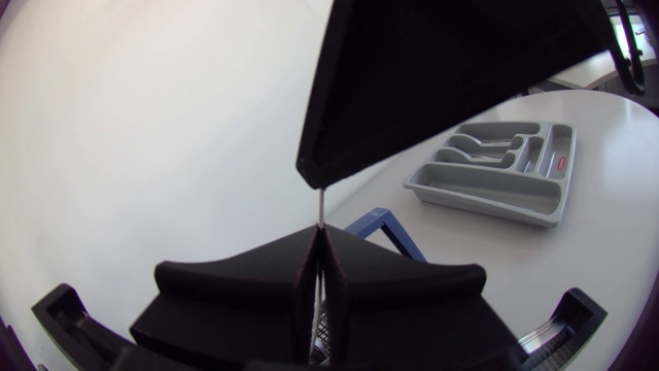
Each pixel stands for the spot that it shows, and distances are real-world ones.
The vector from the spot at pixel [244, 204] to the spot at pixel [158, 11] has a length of 707 mm.
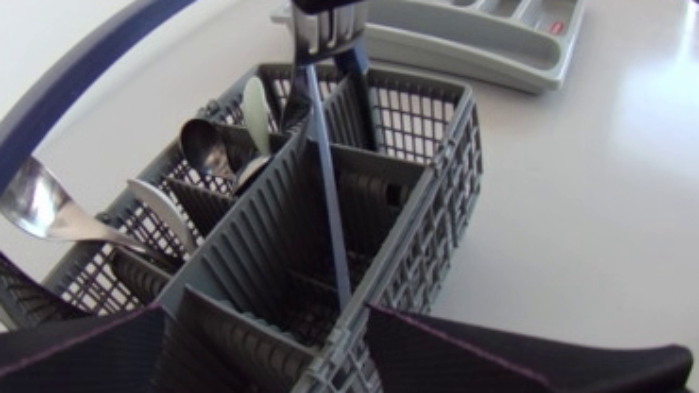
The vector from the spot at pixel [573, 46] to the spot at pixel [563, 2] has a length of 163 mm.
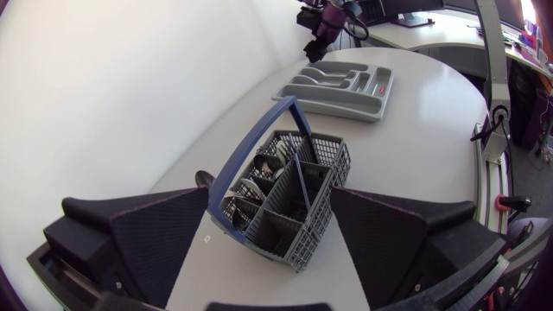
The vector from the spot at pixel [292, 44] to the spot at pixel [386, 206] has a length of 1174 mm.
